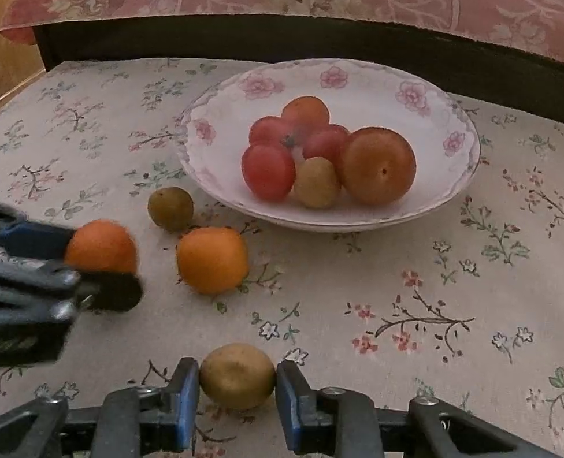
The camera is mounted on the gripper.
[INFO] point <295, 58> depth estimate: 371 mm
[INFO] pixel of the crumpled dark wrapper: no crumpled dark wrapper visible
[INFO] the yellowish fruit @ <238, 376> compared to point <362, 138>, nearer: the yellowish fruit @ <238, 376>
